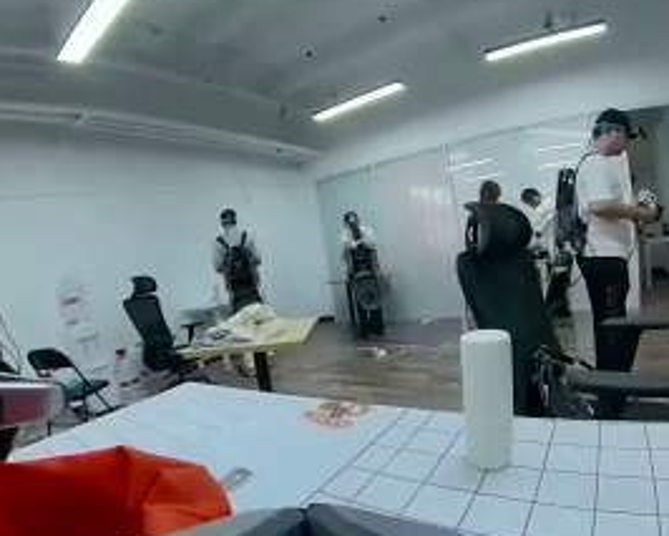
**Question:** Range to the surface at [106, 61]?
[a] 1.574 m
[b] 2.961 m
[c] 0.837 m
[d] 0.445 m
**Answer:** [b] 2.961 m

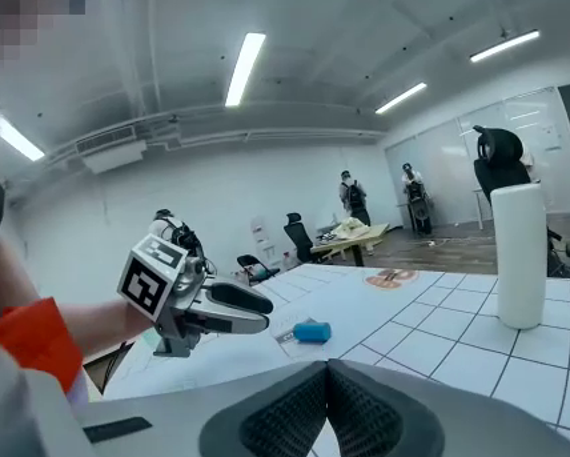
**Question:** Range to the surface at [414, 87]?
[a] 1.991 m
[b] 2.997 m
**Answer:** [b] 2.997 m

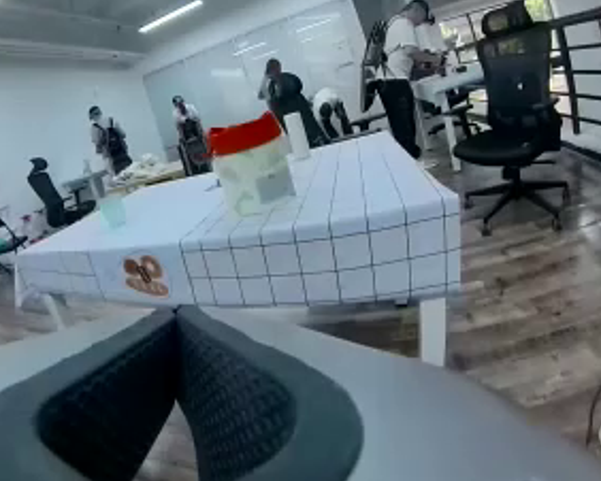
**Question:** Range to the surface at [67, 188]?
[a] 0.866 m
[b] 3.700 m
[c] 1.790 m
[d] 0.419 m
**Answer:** [b] 3.700 m

